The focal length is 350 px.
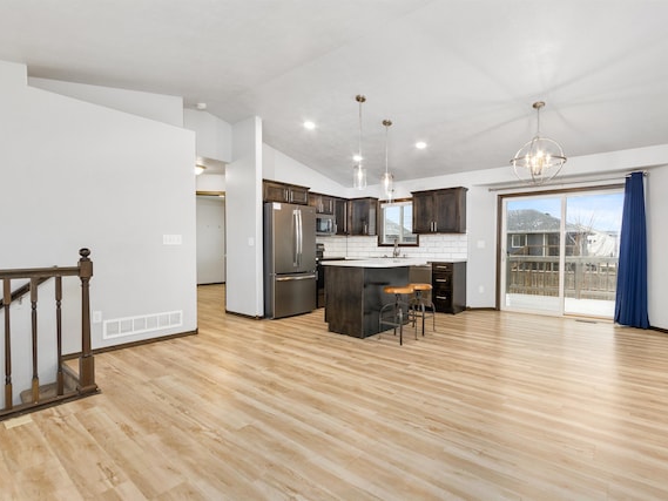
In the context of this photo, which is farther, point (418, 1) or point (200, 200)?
point (200, 200)

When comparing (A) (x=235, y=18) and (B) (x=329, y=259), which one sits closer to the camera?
(A) (x=235, y=18)

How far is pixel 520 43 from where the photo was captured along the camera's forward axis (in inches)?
122

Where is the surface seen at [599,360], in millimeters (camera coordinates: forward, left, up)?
(3464, -2739, -1138)

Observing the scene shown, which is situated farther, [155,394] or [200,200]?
[200,200]

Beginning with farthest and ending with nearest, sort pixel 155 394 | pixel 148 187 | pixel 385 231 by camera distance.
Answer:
pixel 385 231, pixel 148 187, pixel 155 394

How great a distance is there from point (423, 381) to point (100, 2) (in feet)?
12.8

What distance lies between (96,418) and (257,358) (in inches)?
57.3

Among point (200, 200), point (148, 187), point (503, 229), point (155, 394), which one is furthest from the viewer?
point (200, 200)

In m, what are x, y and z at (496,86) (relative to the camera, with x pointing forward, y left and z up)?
(3.75, -1.79, 1.81)

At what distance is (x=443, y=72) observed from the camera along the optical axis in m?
3.70

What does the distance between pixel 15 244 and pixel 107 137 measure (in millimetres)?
1348

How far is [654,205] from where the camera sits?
4.68 m

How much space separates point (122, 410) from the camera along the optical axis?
8.33 ft

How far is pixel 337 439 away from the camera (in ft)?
6.90

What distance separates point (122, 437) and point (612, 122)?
5.75 m

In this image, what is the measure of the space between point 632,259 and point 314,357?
4.68 meters

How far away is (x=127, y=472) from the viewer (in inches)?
72.9

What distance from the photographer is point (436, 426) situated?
7.29 ft

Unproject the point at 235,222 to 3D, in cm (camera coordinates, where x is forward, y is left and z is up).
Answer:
(575, 159, 46)

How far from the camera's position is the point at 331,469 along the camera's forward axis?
1825 millimetres

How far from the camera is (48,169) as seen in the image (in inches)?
137

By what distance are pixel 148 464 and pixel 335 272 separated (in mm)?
3111
